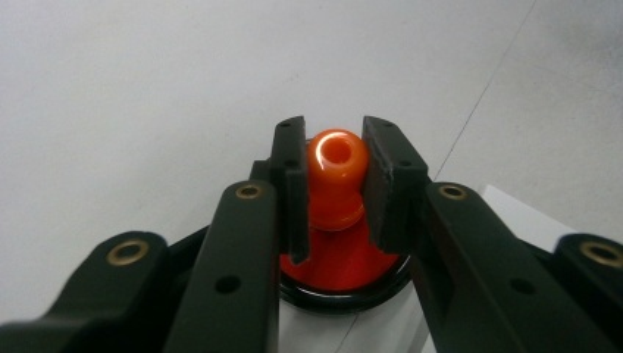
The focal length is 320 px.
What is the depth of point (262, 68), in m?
0.17
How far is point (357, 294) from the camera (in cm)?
10.1
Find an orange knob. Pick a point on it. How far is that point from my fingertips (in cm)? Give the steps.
Where the fingertips would meet: at (325, 162), depth ≈ 10.8 cm
Orange knob: at (335, 149), depth ≈ 10.3 cm
Ahead = object depth - fingertip depth = 10.3 - 10.8 = -0.5 cm
Right of the fingertips ≈ 0.3 cm
Down from the fingertips ≈ -0.4 cm
Distance = √(ahead² + right² + down²) = √((-0.5)² + 0.3² + (-0.4)²) = 0.7 cm
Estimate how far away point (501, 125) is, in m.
0.15
